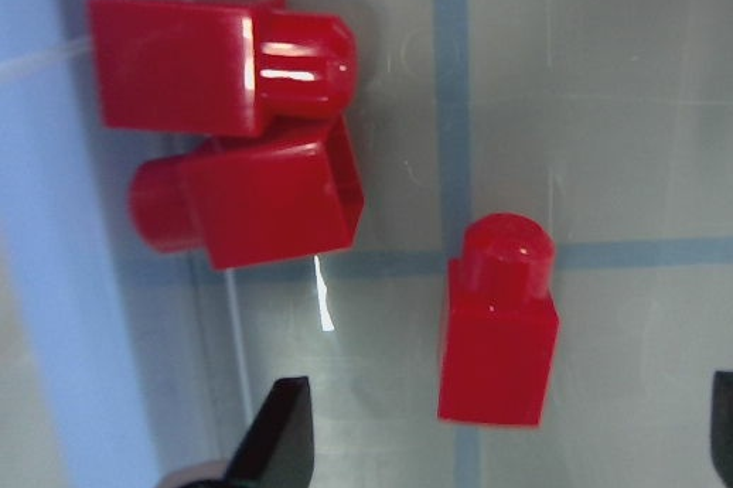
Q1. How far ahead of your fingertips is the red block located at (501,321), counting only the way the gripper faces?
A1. Estimated 2cm.

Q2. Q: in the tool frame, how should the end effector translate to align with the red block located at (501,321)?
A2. 0cm to the left and 1cm up in the gripper's own frame.

